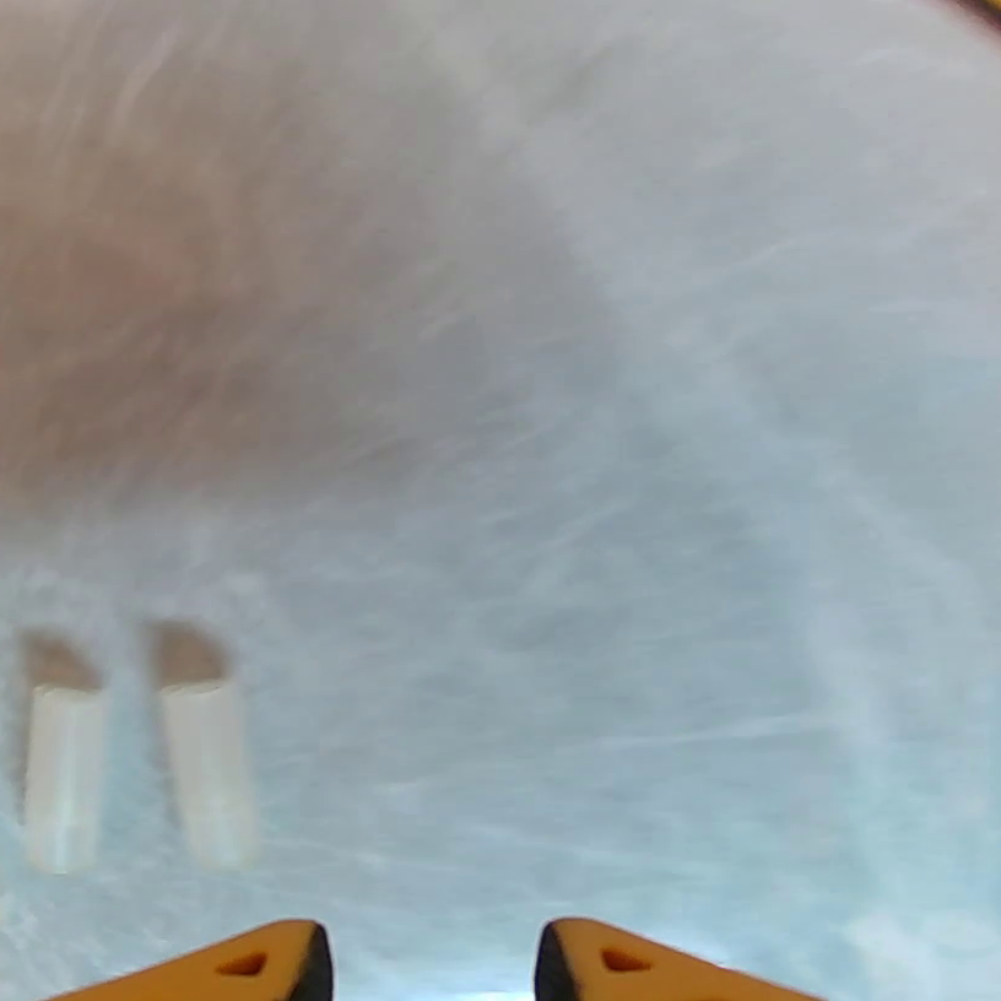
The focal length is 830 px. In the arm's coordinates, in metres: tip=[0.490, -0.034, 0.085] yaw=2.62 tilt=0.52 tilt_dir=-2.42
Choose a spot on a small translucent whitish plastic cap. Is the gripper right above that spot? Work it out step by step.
Small translucent whitish plastic cap: at (201, 703)
Where the gripper would land: (304, 761)
Error right in the picture ≈ -0.020 m
Error up in the picture ≈ 0.013 m
Picture right, in the arm's axes = (cos(yaw), sin(yaw)) = (cos(2.62), sin(2.62)) = (-0.867, 0.498)
Picture up, in the arm's axes = (-sin(yaw), cos(yaw)) = (-0.498, -0.867)
Move = error right × picture right + error up × picture up = -0.020 × (-0.867, 0.498) + 0.013 × (-0.498, -0.867) = (0.011, -0.021) m
Goal = tip + move = (0.490, -0.034) + (0.011, -0.021) = (0.501, -0.055) m
Distance to move = √(0.011² + (-0.021)²) = 0.024 m
Lined up (within 0.02 m)? 0.024 ≥ 0.02, so no
